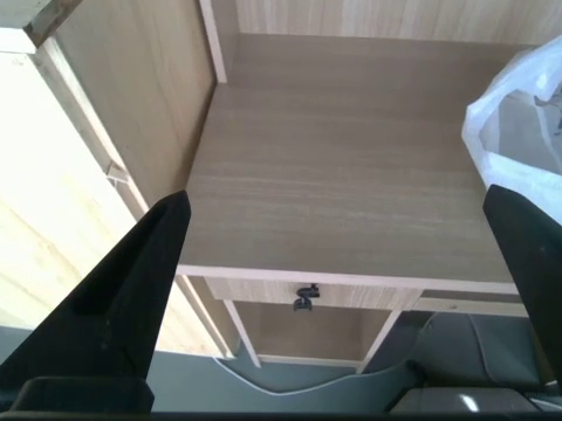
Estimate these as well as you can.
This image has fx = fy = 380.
<question>How far off is the spot at x=279, y=165 from whoever took this picture? (Unit: m)</question>
<answer>0.537 meters</answer>
<question>What's the camera depth reading for the spot at x=452, y=364? (Unit: m)</question>
<answer>1.040 meters</answer>
<question>0.2 meters: is the spot at x=166, y=45 farther than that from the camera? Reply YES or NO.</question>
<answer>YES</answer>
